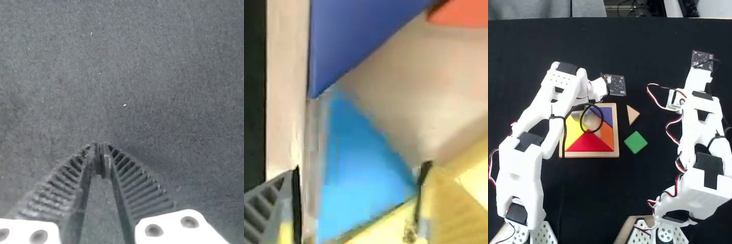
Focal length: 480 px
Give me the range from the camera to the wooden tray at column 286, row 20. (Unit: cm) Spell it out. eleven centimetres
Give me the range from the camera to the light blue triangle at column 356, row 165. (Unit: cm) Spell it out. thirteen centimetres
Give me the range from the camera to the surface at column 431, row 23. (Unit: cm) Spell it out. twelve centimetres
Give me the range from the camera to the surface at column 406, row 79. (Unit: cm) Spell it out. twelve centimetres
